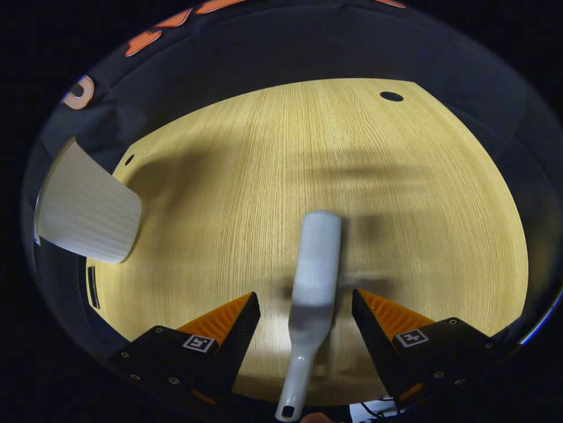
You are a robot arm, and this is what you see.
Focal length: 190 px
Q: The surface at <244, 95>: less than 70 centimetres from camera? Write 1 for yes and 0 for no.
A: 1
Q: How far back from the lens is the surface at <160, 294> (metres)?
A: 0.195 metres
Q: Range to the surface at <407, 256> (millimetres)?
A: 150 millimetres
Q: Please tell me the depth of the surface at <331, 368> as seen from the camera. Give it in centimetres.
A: 12.0 centimetres
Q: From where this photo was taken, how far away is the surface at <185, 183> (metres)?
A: 0.278 metres
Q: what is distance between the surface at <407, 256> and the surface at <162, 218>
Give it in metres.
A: 0.324 metres
